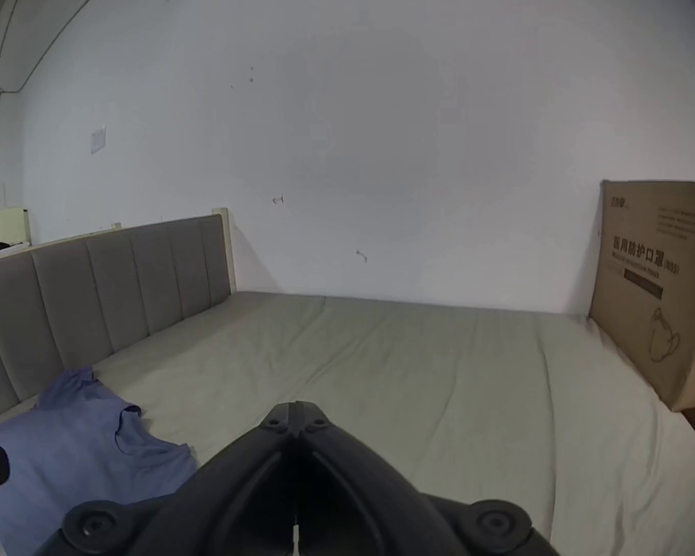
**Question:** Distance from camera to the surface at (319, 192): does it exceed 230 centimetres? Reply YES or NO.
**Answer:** NO

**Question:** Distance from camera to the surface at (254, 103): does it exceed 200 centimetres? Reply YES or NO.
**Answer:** NO

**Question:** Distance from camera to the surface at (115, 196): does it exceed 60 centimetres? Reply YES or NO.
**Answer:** YES

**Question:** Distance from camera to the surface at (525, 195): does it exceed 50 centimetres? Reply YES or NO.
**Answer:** YES

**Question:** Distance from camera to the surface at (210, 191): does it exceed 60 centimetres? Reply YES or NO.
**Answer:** YES

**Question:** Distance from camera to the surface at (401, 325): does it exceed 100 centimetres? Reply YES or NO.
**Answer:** NO

